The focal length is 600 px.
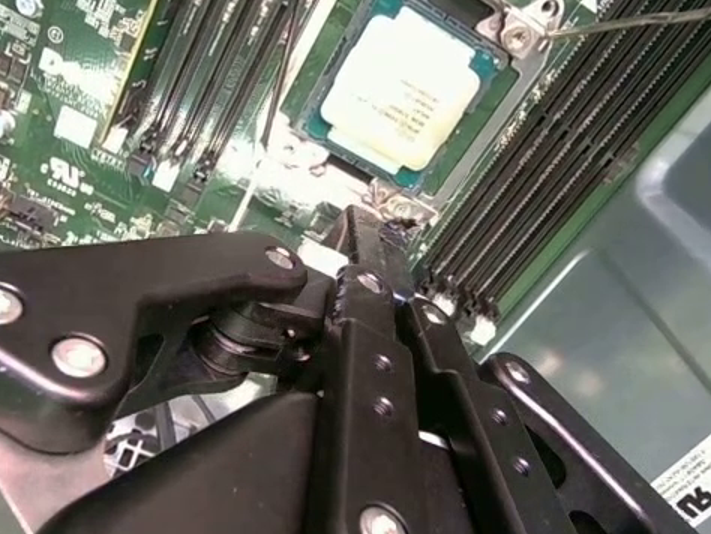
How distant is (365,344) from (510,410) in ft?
0.089

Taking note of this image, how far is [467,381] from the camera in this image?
0.333 ft

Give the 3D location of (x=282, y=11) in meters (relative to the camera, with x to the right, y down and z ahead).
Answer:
(-0.024, -0.083, 0.193)

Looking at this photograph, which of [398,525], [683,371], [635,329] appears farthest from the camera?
[635,329]

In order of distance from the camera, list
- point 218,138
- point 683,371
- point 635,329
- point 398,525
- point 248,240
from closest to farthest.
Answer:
point 398,525, point 248,240, point 683,371, point 635,329, point 218,138

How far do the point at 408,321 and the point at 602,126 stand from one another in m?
0.130

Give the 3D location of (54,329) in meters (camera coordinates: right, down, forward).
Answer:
(-0.035, 0.007, 0.067)

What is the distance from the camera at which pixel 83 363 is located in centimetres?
6.5

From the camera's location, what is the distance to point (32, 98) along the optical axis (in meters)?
0.205

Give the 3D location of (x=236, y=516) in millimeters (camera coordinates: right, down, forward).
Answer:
(-13, 27, 63)

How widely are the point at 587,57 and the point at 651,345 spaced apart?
0.097 metres

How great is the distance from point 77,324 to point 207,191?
160 mm

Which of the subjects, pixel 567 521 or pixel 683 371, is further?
pixel 683 371

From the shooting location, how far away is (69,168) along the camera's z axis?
21.8 centimetres

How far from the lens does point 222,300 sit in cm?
9.7

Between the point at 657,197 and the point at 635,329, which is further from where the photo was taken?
the point at 657,197

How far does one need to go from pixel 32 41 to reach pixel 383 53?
0.119m

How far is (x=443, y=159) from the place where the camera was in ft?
0.720

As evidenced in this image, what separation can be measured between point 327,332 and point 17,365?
0.180 feet

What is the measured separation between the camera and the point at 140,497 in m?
0.059

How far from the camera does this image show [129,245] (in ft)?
0.297

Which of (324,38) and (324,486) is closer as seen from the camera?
(324,486)

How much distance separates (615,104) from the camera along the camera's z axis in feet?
0.689
